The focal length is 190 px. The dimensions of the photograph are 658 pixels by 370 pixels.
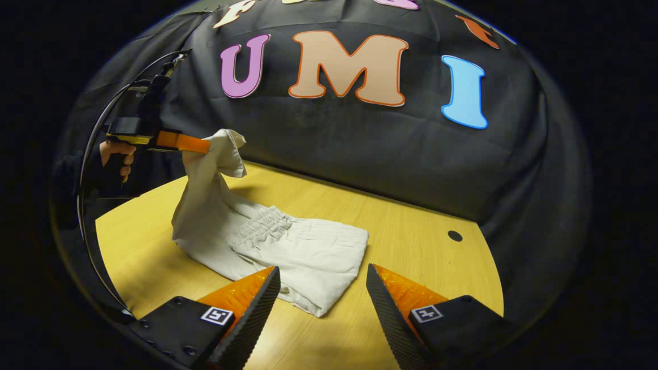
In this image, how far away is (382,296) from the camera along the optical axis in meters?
0.093

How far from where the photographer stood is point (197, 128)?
700 millimetres

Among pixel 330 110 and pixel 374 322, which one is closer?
pixel 374 322

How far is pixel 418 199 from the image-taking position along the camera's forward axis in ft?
1.830

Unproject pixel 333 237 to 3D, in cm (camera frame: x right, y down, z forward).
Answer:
(0.9, 11.9, 34.4)

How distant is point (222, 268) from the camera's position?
253 mm

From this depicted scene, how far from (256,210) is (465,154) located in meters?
0.620

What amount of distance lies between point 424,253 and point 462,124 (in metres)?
0.418

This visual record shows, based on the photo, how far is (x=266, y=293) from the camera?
3.77 inches

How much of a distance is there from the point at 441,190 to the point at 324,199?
0.385m

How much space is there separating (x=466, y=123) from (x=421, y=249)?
1.381ft

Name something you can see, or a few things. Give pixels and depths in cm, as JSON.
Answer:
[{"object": "wooden table", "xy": [412, 224], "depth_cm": 47.3}]

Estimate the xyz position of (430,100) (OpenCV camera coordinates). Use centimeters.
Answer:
(28.4, -27.3, 39.7)

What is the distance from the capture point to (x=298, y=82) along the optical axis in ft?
1.594

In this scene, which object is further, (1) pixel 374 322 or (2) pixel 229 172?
(2) pixel 229 172

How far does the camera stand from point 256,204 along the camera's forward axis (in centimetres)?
44.3

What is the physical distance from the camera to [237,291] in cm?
8.8
